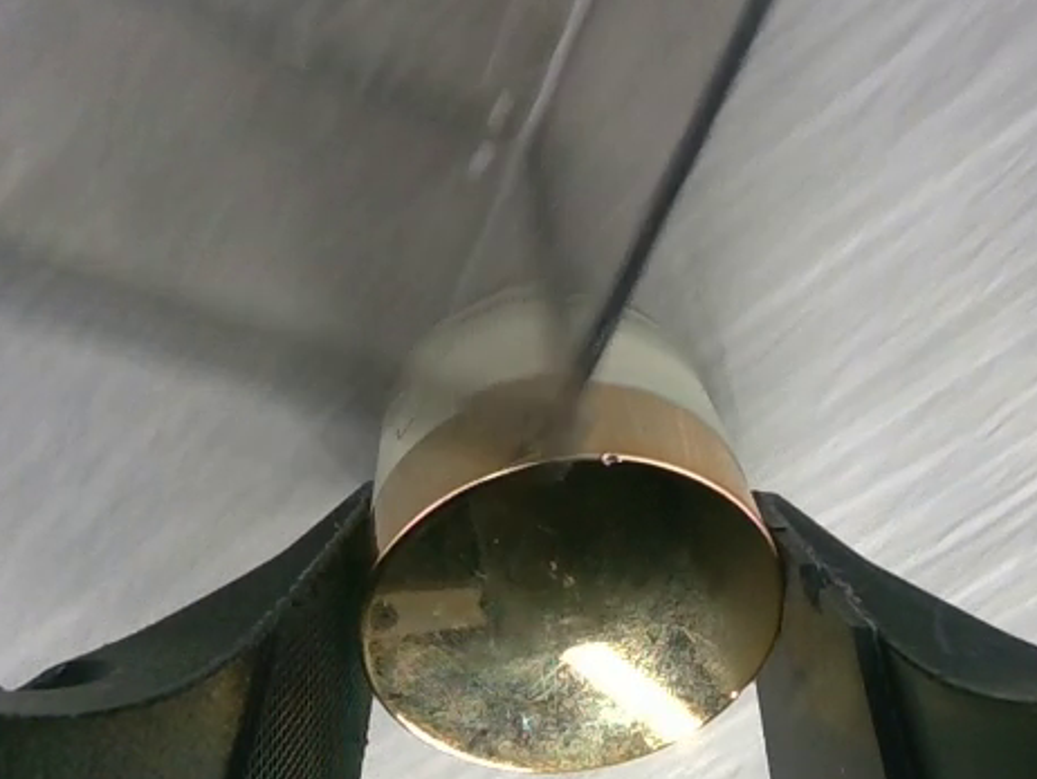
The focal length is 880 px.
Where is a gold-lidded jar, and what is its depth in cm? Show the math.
Position in the image: (573, 609)
Opposite edges: (373, 518), (776, 557)
Size in pixels = √((776 − 373)² + (557 − 518)²) = 405 px
Actual size ≈ 5.2 cm
Distance from the camera = focal length × actual size ÷ size in pixels = 880 × 5.2 ÷ 405 = 11.3 cm
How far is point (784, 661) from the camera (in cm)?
12.0
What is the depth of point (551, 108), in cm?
12.4
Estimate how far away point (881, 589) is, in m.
0.100
